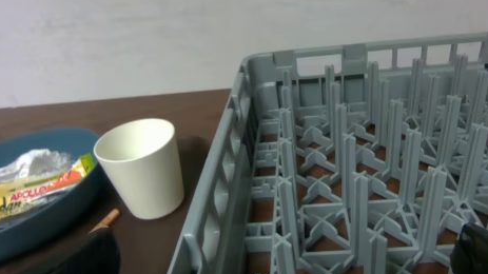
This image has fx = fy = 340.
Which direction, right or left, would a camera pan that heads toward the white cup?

Left.

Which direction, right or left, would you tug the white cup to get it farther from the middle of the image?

Left.

